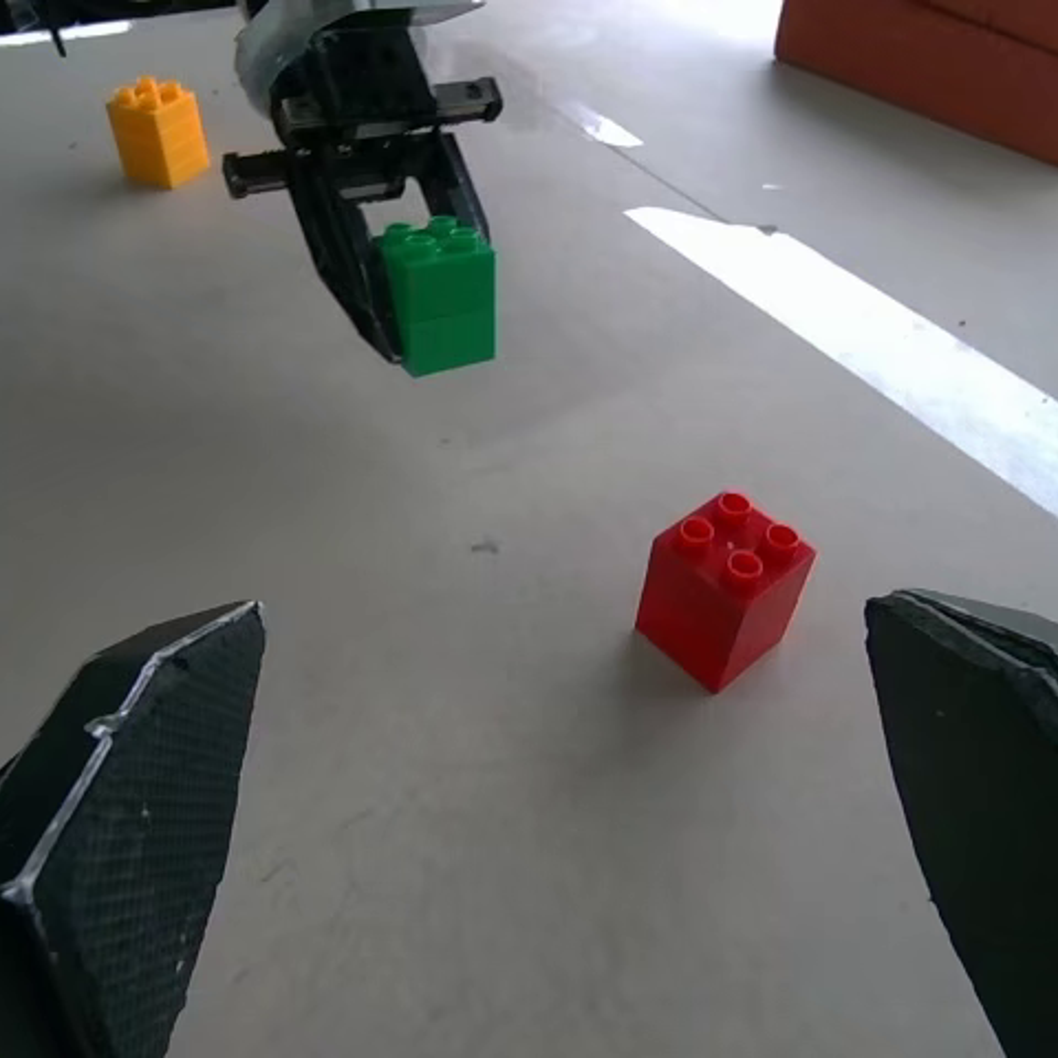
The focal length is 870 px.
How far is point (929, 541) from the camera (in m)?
0.267
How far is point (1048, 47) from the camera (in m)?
0.464
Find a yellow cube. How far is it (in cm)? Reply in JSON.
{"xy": [157, 128], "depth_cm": 40.8}
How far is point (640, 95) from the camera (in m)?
0.534
